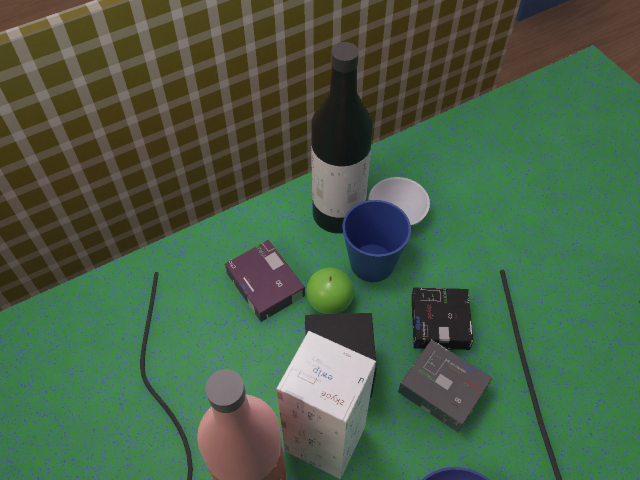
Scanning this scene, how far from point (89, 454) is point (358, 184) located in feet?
1.528

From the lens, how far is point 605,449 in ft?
2.692

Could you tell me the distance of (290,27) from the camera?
1.081 m

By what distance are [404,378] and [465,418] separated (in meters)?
0.084

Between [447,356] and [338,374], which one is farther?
[447,356]

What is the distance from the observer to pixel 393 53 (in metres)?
1.259

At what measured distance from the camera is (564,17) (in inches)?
94.66

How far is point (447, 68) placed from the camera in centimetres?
138.2

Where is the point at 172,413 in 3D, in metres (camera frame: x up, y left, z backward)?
(-0.210, 0.178, -0.839)

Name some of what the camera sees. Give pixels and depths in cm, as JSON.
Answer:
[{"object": "bowl", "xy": [403, 197], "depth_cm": 101.4}]

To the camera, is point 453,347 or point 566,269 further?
point 566,269

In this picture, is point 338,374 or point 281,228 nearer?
point 338,374

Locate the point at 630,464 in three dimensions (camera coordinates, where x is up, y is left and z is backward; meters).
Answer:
(-0.262, -0.363, -0.811)

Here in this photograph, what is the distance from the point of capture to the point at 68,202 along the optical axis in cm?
111.6

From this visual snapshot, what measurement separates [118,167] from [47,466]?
0.489 metres

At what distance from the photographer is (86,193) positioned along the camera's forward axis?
1122 mm

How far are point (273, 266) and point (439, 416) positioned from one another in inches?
11.32

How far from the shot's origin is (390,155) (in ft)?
3.506
